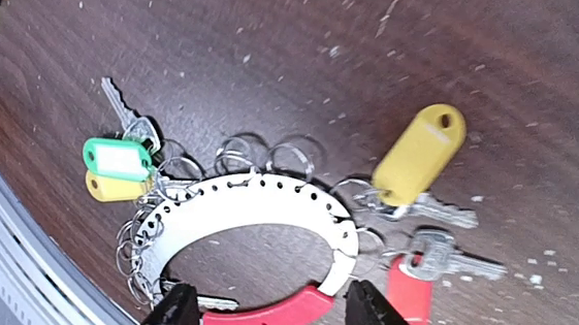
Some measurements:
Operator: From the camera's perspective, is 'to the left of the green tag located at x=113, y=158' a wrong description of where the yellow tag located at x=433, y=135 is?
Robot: yes
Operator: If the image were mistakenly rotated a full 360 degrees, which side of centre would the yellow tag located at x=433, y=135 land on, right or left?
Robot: right
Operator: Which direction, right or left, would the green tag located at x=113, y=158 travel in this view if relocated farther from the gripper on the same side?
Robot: left
